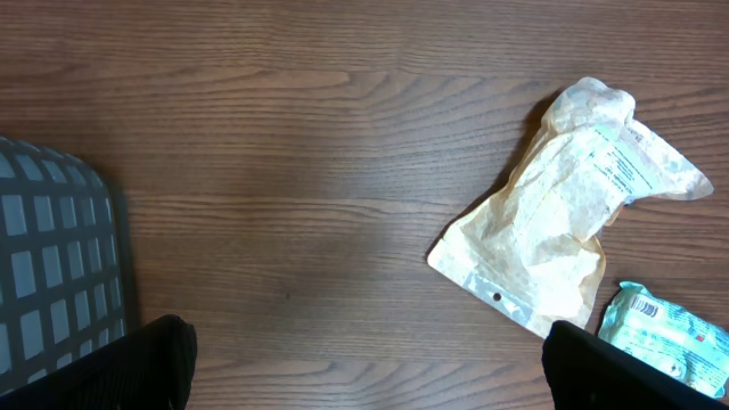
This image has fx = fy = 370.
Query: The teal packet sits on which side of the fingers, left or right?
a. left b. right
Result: b
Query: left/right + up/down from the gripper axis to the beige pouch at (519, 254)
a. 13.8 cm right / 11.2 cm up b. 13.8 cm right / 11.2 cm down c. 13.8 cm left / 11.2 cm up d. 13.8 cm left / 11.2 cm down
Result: b
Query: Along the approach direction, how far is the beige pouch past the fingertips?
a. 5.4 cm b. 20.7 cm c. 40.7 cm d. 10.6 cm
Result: b
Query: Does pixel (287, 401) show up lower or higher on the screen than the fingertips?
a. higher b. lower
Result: b
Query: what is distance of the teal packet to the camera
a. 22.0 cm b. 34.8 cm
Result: b
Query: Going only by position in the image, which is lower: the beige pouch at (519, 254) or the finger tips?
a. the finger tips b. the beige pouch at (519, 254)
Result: a
